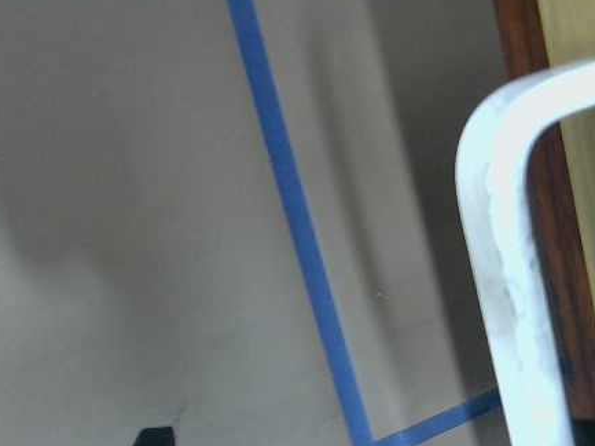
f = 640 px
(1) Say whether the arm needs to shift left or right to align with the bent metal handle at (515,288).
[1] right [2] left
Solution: 1
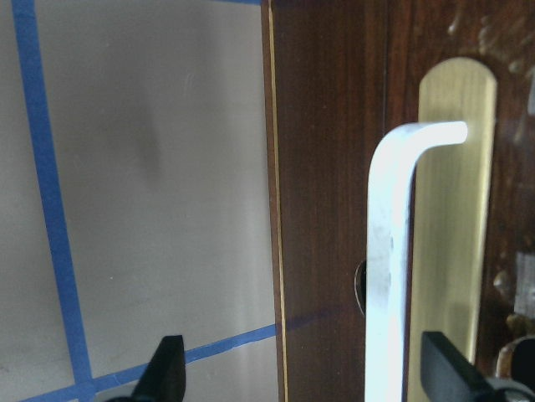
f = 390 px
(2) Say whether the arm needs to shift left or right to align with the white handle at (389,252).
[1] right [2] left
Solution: 1
